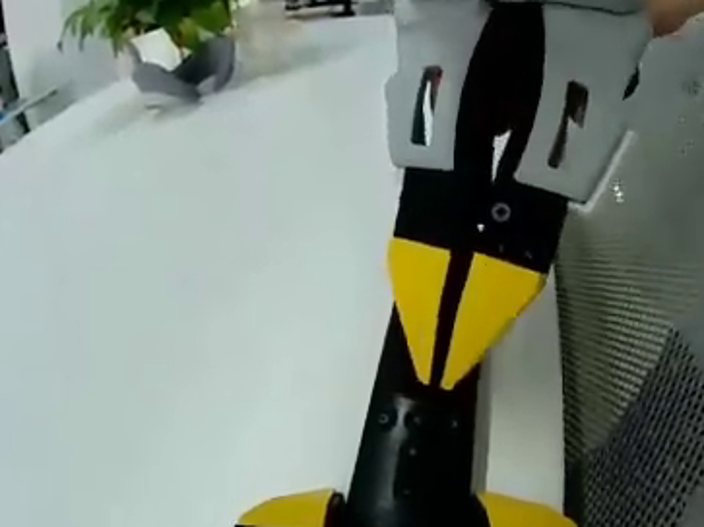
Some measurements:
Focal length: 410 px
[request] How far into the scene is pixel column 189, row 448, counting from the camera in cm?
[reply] 14.4 centimetres
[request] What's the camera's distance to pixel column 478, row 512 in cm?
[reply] 9.1 centimetres
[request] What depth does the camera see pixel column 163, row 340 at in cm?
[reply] 19.1 centimetres
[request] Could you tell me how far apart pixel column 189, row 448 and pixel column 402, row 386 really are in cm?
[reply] 9.0 centimetres
